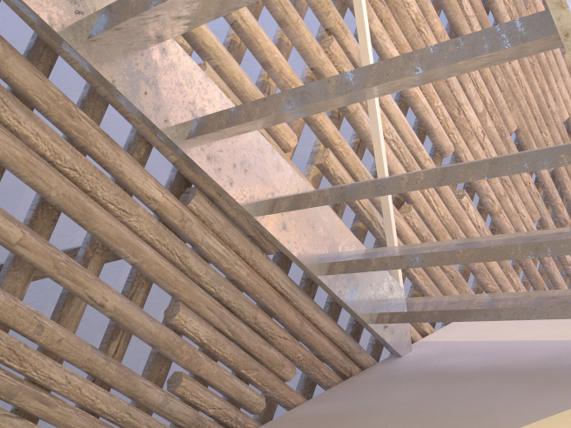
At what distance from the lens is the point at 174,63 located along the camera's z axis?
1.03m

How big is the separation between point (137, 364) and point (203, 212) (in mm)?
1971

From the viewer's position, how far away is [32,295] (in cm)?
266

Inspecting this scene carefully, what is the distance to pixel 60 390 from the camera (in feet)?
2.82

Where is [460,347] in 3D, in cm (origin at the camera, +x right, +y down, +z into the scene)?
(33, 24, 133)

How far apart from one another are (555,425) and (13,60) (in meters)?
0.74

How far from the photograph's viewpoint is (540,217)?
6.45 ft

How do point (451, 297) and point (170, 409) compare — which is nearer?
point (170, 409)

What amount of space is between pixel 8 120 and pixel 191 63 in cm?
26

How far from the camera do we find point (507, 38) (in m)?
0.71

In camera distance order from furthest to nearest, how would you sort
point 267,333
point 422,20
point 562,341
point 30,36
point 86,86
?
point 30,36, point 422,20, point 562,341, point 267,333, point 86,86

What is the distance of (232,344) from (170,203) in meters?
0.22

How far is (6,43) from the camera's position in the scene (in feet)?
2.95

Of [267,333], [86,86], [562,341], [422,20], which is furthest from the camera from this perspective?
[422,20]

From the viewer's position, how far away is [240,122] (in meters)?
0.94

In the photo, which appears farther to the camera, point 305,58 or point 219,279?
point 305,58

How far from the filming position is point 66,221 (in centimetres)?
279

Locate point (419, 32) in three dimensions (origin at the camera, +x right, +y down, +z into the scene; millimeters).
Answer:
(256, -320, 1559)

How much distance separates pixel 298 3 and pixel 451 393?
70cm

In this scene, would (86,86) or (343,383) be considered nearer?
(86,86)

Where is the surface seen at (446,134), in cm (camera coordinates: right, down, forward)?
(33, -15, 162)

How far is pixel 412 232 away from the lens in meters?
1.47

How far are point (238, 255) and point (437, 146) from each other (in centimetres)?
64
